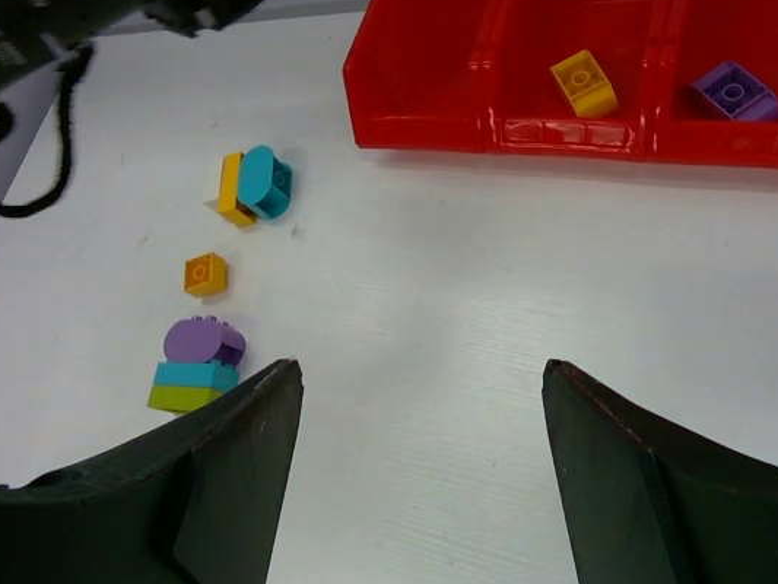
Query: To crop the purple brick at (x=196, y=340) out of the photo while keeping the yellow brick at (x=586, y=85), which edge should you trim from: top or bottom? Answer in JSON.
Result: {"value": "bottom"}
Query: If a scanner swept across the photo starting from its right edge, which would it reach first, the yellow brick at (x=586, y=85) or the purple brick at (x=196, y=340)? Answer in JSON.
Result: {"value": "the yellow brick"}
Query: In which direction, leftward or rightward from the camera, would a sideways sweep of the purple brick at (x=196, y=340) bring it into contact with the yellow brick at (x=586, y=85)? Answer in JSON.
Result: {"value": "rightward"}
